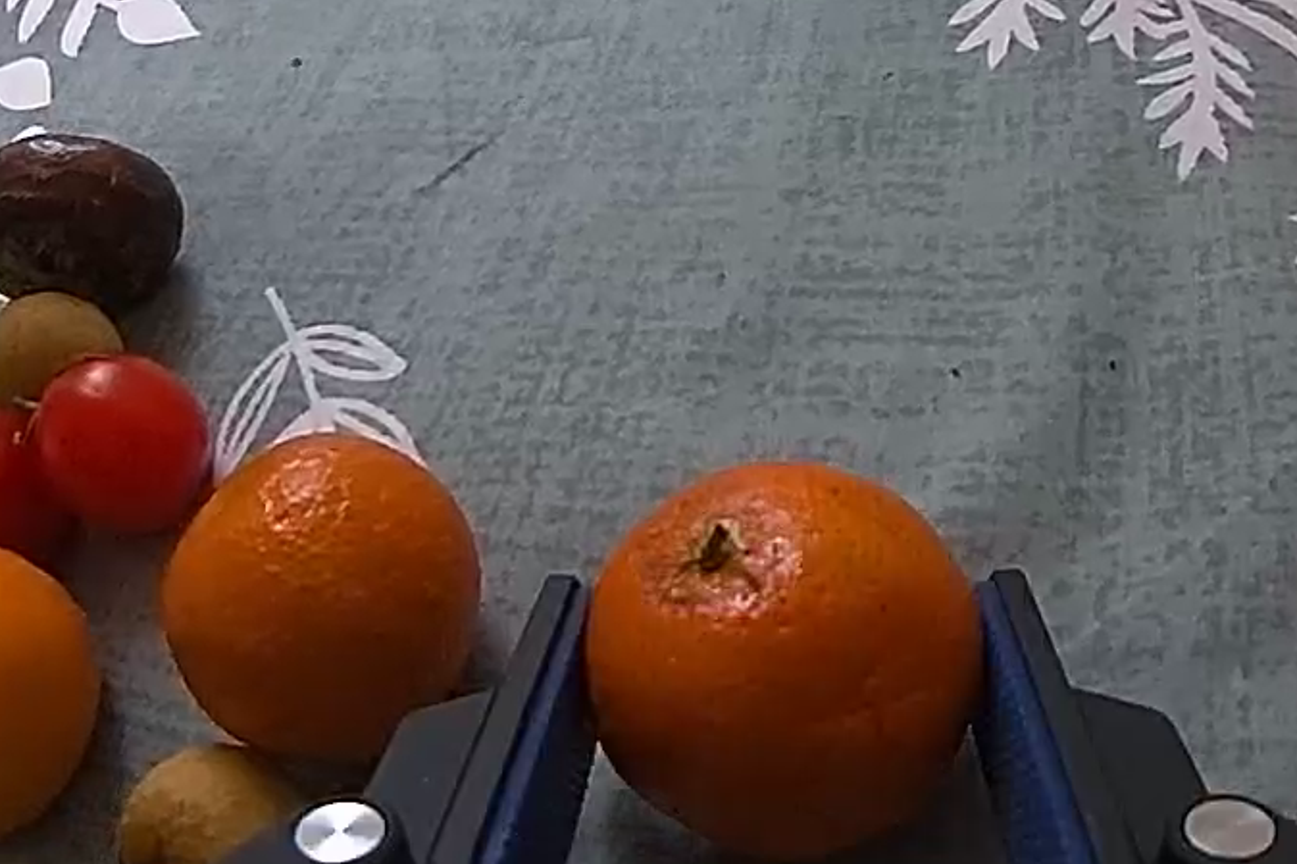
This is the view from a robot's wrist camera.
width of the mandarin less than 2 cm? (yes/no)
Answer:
No.
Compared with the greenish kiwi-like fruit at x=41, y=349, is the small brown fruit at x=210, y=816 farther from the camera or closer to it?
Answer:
Closer.
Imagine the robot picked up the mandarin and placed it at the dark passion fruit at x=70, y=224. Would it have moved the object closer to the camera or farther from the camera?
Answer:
Farther.
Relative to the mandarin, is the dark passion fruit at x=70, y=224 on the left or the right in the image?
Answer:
Left.
